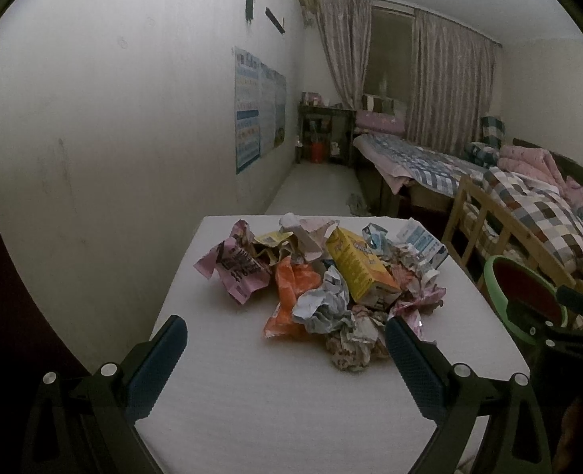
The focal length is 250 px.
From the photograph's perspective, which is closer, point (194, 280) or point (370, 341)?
point (370, 341)

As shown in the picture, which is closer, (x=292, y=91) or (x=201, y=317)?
(x=201, y=317)

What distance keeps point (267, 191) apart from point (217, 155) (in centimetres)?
79.8

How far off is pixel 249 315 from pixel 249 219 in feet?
0.90

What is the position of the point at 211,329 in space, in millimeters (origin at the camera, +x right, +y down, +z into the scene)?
(-100, 115, 282)

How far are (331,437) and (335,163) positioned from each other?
10.014 ft

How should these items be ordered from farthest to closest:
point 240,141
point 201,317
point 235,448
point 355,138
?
point 355,138
point 240,141
point 201,317
point 235,448

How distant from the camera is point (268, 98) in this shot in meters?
1.38

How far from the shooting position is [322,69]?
2.59 m

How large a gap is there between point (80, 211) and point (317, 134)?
9.763ft

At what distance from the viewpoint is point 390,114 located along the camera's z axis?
2695 millimetres

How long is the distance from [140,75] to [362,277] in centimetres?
57.7

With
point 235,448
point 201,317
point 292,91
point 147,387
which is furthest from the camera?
point 292,91

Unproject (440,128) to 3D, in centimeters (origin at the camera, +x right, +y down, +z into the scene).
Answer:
(197.9, -146.6, 260.2)

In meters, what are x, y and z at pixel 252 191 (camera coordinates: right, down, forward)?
(-0.212, -0.254, 1.329)

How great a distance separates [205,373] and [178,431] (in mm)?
77

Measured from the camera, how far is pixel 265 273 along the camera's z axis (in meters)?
0.32

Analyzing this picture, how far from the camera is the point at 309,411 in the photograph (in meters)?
0.20

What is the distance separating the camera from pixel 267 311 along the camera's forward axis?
315mm

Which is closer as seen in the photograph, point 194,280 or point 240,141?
point 194,280

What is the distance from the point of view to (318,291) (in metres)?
0.25

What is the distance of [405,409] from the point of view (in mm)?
191

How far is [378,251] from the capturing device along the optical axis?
1.399 feet
